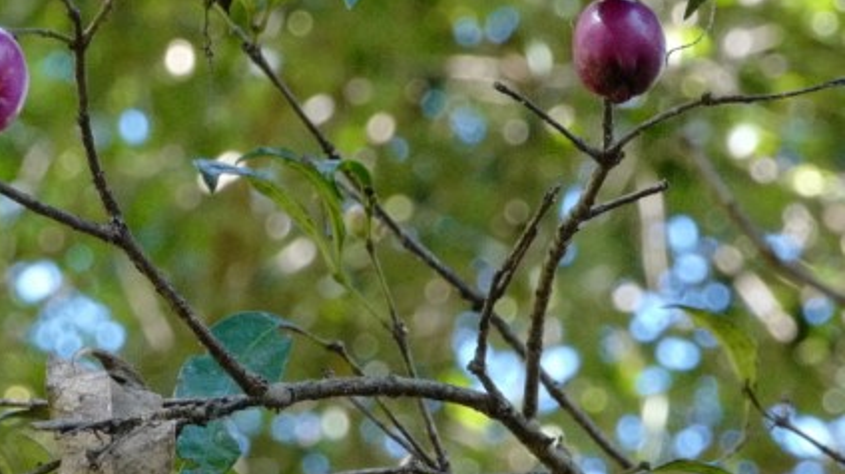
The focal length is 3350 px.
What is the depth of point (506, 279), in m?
0.887
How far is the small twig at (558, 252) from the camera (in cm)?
89.0
